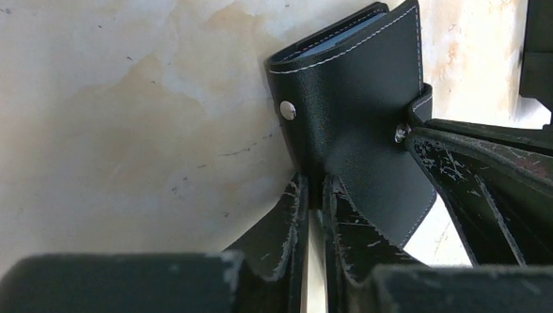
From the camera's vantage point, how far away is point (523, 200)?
12.0cm

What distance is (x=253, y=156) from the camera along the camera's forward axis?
0.450ft

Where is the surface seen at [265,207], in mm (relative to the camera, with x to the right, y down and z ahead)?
(-3, 18, 145)

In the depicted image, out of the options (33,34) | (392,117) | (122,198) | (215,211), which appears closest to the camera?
(33,34)

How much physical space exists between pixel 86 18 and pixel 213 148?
0.161 feet

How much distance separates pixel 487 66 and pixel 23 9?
269mm

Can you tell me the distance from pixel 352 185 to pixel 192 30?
8.0cm

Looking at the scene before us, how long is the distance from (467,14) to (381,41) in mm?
123

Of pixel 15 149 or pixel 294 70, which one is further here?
pixel 294 70

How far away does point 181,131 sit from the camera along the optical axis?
0.383ft

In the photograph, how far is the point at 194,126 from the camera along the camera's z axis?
11.9cm

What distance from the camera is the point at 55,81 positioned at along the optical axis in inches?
3.67

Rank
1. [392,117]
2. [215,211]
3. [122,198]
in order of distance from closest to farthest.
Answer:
1. [122,198]
2. [215,211]
3. [392,117]

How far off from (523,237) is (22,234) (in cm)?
13.7

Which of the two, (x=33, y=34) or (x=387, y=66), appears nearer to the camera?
(x=33, y=34)

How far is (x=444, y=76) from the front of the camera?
222 mm

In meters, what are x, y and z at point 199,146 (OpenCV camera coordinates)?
(-0.022, -0.003, 0.122)

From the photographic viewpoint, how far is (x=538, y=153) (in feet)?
0.37

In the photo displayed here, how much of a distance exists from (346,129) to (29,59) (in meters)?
0.10

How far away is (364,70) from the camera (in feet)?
0.46

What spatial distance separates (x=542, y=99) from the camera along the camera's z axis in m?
0.31

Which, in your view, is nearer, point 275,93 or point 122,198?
point 122,198

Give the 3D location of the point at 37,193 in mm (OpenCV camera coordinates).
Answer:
(-53, 8, 96)
